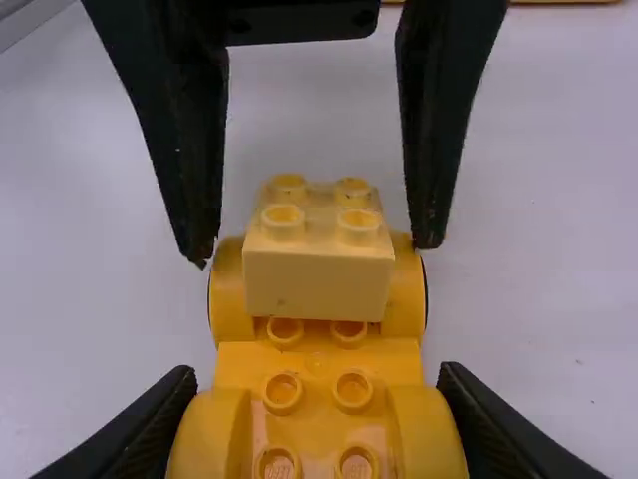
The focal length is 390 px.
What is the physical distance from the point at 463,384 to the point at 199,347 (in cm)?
7.7

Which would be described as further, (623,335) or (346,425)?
(623,335)

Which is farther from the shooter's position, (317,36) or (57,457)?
(317,36)

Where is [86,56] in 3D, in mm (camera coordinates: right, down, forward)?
(-159, -128, 263)

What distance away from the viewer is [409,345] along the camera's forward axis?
9.6 centimetres

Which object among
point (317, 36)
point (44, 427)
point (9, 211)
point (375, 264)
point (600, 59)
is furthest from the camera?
point (600, 59)

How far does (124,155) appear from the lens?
187mm

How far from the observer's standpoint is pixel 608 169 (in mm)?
166

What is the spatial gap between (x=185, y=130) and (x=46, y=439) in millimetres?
91

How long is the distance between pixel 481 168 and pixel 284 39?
0.098 metres

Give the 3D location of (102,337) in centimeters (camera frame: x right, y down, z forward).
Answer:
(-6.9, 3.0, 12.3)

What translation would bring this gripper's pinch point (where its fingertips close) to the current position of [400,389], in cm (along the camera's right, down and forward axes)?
(1.7, -0.3, -1.0)

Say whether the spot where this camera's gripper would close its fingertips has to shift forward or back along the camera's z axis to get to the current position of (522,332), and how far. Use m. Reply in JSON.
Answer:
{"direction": "forward", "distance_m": 0.023}

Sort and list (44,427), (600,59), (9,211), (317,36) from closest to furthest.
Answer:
(44,427) < (317,36) < (9,211) < (600,59)

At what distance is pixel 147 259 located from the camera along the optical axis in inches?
5.64

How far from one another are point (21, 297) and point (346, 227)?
0.122 meters

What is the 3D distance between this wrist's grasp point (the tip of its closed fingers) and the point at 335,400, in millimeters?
10

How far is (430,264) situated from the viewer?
137mm

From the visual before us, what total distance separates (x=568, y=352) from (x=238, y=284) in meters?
0.097

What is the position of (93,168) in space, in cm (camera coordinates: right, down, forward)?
(-10.6, -3.6, 18.1)

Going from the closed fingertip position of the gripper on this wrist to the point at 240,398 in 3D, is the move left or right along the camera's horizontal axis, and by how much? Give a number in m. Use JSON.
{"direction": "left", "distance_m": 0.018}

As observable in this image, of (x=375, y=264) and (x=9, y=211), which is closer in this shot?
(x=375, y=264)

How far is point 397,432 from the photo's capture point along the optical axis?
77 mm

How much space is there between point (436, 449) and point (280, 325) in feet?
0.146

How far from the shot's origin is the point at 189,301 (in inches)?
5.14

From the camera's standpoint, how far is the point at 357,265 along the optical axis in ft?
0.276

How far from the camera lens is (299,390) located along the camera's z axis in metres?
0.086
